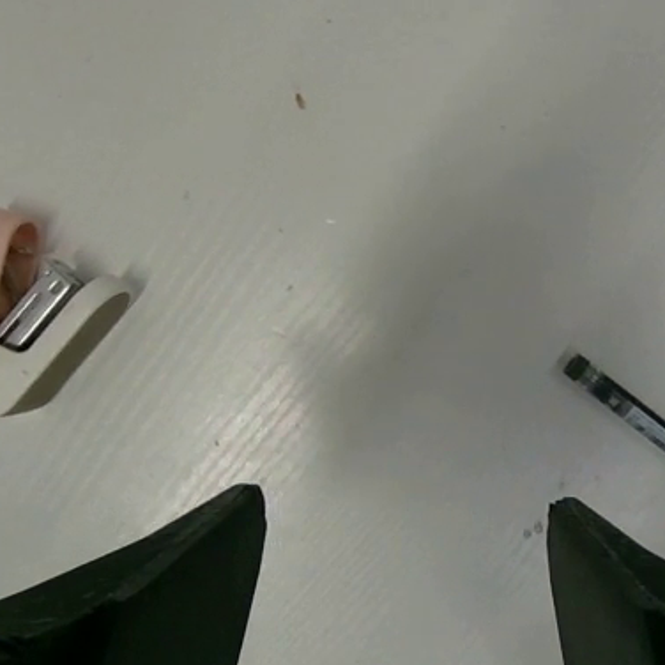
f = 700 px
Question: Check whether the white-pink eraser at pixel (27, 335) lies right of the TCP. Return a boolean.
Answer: False

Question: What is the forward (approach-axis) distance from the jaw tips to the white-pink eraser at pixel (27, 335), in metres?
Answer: About 0.087 metres.

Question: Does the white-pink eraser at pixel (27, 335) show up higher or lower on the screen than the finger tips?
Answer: Higher.

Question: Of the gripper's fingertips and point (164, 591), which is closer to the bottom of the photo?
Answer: Point (164, 591).

